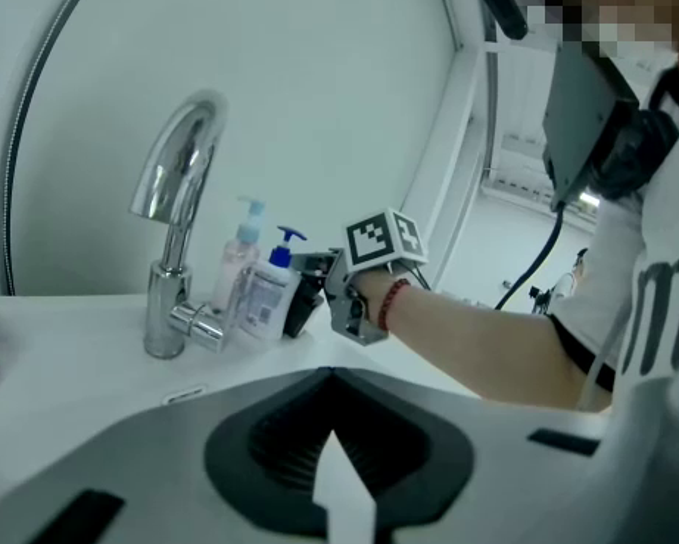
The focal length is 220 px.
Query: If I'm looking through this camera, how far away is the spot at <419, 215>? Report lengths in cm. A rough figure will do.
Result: 134 centimetres
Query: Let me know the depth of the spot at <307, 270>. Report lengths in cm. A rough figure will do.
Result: 32 centimetres
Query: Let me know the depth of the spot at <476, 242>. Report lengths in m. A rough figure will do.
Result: 3.54 metres
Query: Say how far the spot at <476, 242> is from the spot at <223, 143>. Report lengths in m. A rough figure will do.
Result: 4.12 metres
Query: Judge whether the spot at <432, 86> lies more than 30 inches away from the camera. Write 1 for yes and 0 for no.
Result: 1
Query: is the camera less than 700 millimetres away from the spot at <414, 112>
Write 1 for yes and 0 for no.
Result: 0
